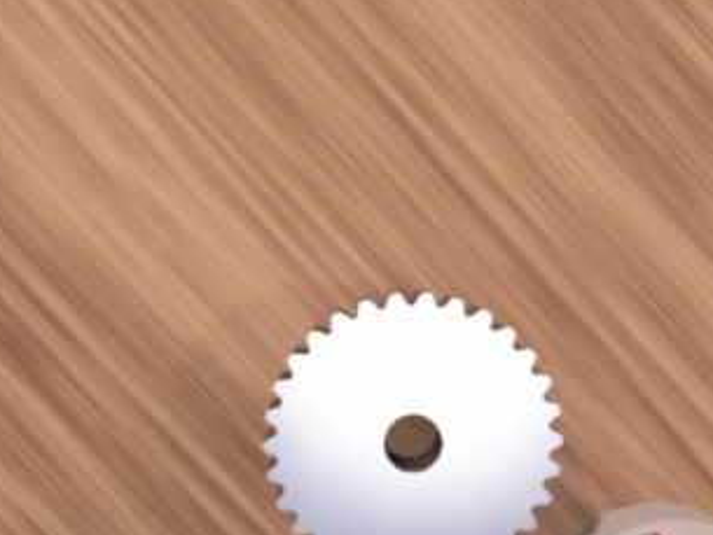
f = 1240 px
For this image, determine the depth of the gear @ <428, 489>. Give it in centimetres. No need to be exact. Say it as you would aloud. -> Twenty-two centimetres
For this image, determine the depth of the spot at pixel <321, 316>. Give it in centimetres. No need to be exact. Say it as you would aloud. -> Twenty-three centimetres
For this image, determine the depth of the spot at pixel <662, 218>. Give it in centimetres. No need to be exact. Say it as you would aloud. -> Twenty-three centimetres
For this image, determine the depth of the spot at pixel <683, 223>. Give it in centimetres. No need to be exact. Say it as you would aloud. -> Twenty-three centimetres
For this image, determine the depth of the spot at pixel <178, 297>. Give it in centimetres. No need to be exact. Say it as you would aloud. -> Twenty-three centimetres
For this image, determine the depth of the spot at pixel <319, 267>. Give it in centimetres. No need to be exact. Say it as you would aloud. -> Twenty-three centimetres
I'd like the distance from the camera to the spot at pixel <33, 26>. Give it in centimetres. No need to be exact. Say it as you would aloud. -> Twenty-three centimetres
